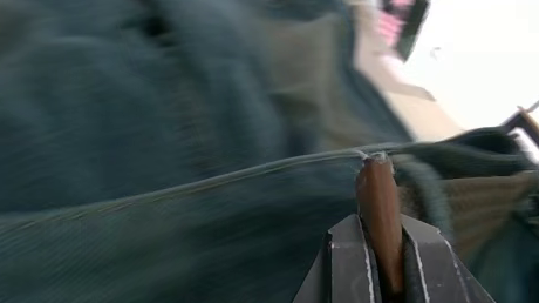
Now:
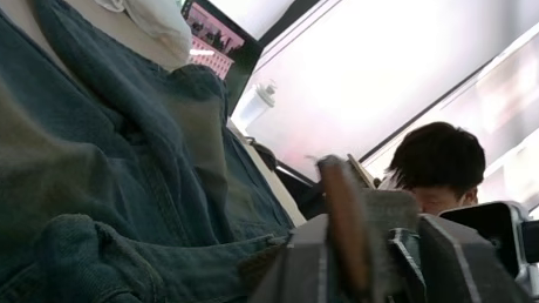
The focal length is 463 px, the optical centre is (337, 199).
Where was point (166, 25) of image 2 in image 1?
out of view
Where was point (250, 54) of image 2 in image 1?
[419, 12]
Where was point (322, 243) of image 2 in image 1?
on the gripper
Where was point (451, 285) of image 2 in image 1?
on the gripper
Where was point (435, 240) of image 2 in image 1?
on the gripper
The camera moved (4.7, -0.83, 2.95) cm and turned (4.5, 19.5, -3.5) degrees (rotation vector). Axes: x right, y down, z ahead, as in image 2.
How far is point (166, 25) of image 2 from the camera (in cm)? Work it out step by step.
In image 1: out of view, so can't triangulate
Estimated depth ≈ 60.1 cm
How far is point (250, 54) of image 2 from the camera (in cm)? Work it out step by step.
In image 1: (419, 12)
Lens distortion: small
Corrected for the turn = (419, 12) rotated by (-4.5, -19.5, 3.5) degrees = (270, 55)
Disparity in x = 270 − 250 = 20 px
Pixels from centre = 270 − 337 = -67 px
Depth = (focal length × move right − pixels from centre × move ahead) ÷ disparity = (463 × 4.7 − (-67) × 2.95) ÷ 20 = (2176.1 − (-197.65)) ÷ 20 = 2373.75 ÷ 20 = 118.7 cm
